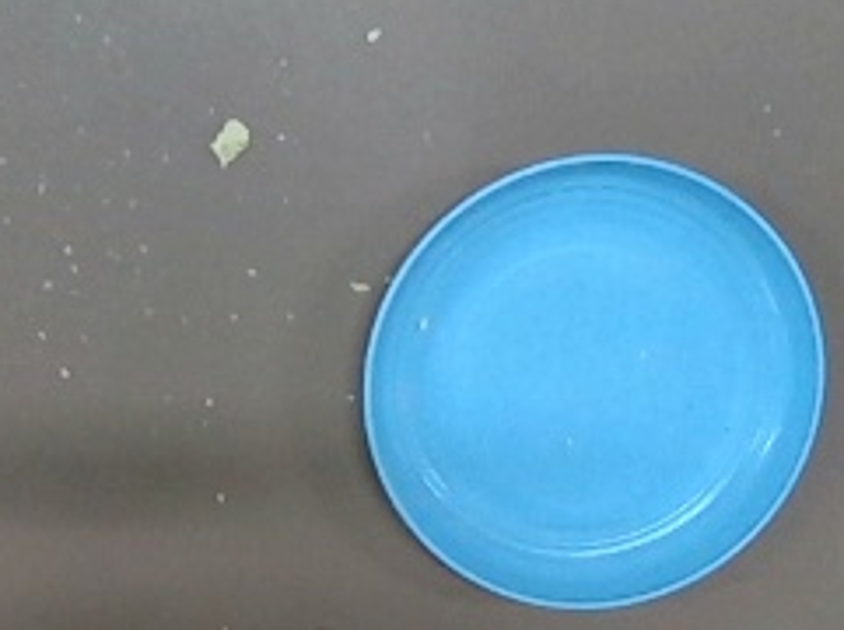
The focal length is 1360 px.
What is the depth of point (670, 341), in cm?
59.7
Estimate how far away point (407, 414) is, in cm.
59.8
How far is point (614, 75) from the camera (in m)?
0.58
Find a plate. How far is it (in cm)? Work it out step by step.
Location: (593, 369)
Endpoints: (365, 381), (824, 381)
Size in pixels = 824 - 365 = 459 px
Actual size ≈ 19.9 cm
Depth = focal length * actual size / size in pixels = 1360 * 19.9 / 459 = 59.0 cm
